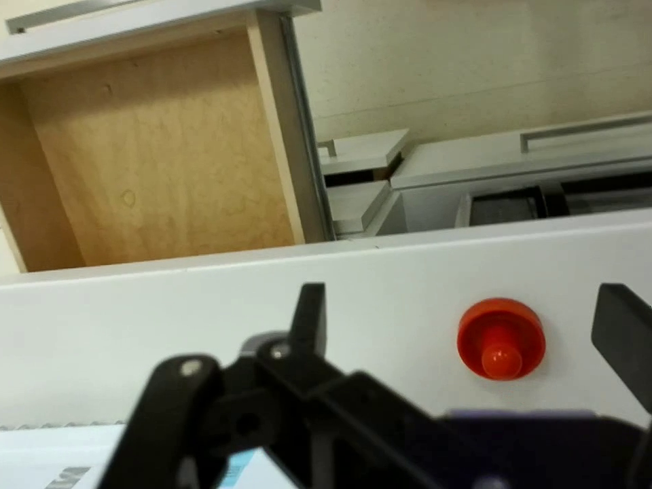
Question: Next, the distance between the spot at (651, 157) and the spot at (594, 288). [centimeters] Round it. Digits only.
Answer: 48

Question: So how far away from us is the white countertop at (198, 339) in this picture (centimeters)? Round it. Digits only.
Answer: 52

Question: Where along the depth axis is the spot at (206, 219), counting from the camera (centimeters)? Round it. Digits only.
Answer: 66

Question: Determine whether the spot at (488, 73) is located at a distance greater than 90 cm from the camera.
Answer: Yes

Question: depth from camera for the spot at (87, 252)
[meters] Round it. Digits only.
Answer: 0.73

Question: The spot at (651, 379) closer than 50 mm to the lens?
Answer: No

